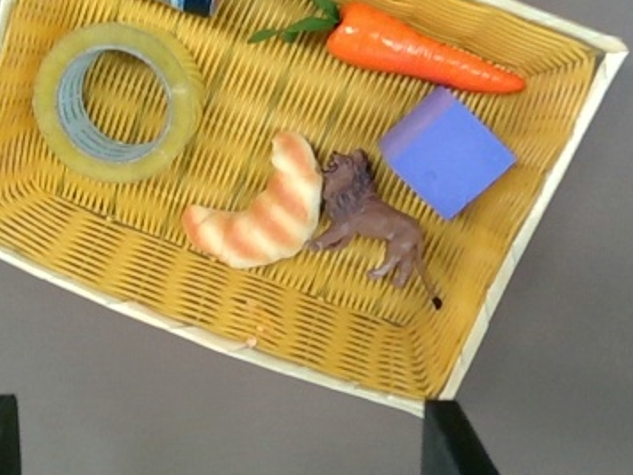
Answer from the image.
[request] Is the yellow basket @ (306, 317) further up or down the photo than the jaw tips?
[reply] up
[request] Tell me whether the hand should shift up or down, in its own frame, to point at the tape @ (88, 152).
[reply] up
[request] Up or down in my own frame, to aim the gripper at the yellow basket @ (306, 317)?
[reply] down
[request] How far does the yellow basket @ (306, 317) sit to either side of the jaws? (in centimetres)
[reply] 4.0 cm to the right
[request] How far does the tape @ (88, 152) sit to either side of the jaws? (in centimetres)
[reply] 11.6 cm to the left
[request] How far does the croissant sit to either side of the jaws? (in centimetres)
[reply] 1.3 cm to the right
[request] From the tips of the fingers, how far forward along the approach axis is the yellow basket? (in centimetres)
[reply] 35.3 cm
